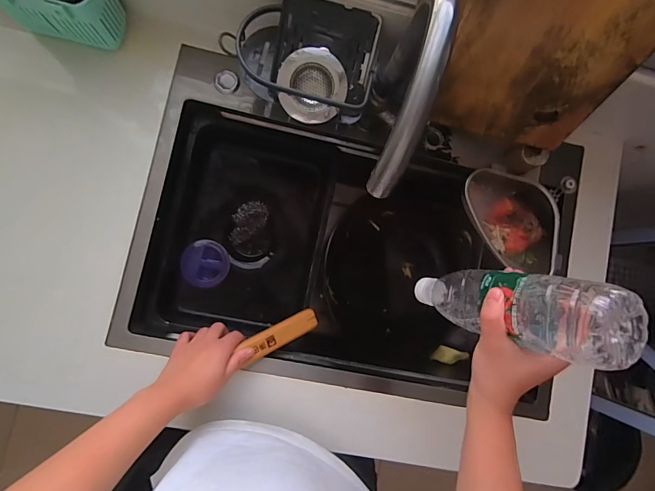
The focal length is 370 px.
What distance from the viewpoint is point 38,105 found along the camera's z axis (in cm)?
69.7

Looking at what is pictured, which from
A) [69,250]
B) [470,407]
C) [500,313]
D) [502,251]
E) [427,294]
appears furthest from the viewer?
[69,250]

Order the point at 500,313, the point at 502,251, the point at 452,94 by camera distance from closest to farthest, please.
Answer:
the point at 500,313, the point at 452,94, the point at 502,251

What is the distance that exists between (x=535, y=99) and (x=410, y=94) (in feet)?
1.043

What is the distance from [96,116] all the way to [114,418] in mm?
682

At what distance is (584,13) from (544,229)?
0.351m

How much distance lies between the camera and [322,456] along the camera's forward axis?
0.480 m

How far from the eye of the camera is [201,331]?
523 millimetres

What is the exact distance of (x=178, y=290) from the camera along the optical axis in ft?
2.093

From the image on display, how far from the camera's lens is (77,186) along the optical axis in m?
0.807

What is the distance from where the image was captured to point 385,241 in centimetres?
77.9

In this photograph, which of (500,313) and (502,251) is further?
(502,251)

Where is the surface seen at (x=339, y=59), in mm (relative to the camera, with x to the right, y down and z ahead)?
(15, -238, 477)

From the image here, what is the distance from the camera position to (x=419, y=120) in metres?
0.271

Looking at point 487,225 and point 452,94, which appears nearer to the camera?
point 452,94

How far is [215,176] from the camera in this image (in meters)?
0.672

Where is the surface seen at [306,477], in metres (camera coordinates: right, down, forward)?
(-0.024, 0.258, 0.414)

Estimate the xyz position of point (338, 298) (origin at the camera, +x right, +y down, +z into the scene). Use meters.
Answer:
(0.020, 0.100, 0.705)

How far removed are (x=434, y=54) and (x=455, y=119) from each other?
1.114 ft

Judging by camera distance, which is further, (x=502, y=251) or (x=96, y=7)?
(x=502, y=251)

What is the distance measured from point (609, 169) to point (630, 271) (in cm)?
63.7

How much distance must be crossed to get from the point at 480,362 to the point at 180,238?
0.497 m

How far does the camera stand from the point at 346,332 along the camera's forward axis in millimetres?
703
